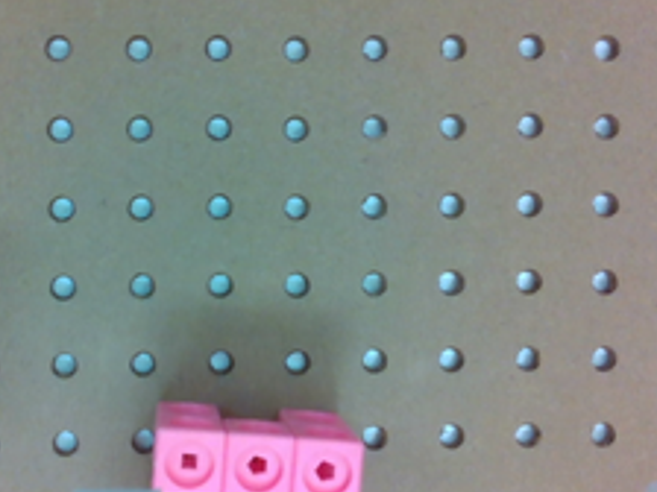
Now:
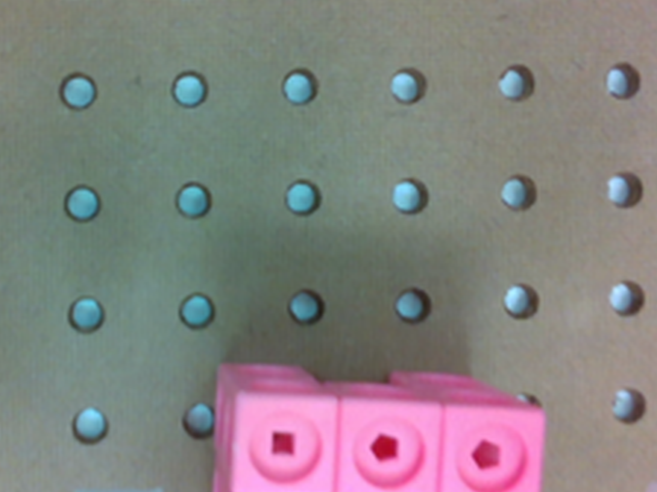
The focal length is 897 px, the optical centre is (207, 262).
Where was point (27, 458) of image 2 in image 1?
[21, 465]
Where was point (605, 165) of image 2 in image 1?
[437, 265]
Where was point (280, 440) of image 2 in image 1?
[187, 459]
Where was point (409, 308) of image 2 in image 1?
[295, 364]
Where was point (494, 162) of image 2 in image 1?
[356, 262]
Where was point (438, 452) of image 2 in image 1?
[291, 469]
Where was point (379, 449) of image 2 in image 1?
[254, 466]
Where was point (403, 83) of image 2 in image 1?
[294, 204]
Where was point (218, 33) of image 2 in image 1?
[161, 168]
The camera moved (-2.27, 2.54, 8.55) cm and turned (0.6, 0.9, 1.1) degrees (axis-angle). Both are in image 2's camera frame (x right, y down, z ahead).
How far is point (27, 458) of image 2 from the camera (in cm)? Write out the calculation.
In image 1: (21, 465)
Lens distortion: small
Without the rotation = (21, 465) rotated by (-0.6, -0.9, -1.1) degrees = (10, 479)
Parallax in y = 479 - 458 = 21 px
Pixels from centre = 479 - 262 = 217 px
Depth = (focal length × move down - pixels from centre × move ahead) / parallax = (897 × 2.54 - 217 × 8.55) / 21 = (2278.38 - 1855.35) / 21 = 423.03 / 21 = 20.1 cm
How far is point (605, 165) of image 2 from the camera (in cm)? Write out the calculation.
In image 1: (437, 265)
Lens distortion: small
Without the rotation = (437, 265) rotated by (-0.6, -0.9, -1.1) degrees = (422, 270)
Parallax in x = 422 - 605 = -183 px
Pixels from centre = 422 - 207 = 215 px
Depth = (focal length × move right - pixels from centre × move ahead) / parallax = (897 × (-2.27) - 215 × 8.55) / (-183) = (-2036.19 - 1838.25) / (-183) = -3874.44 / (-183) = 21.2 cm
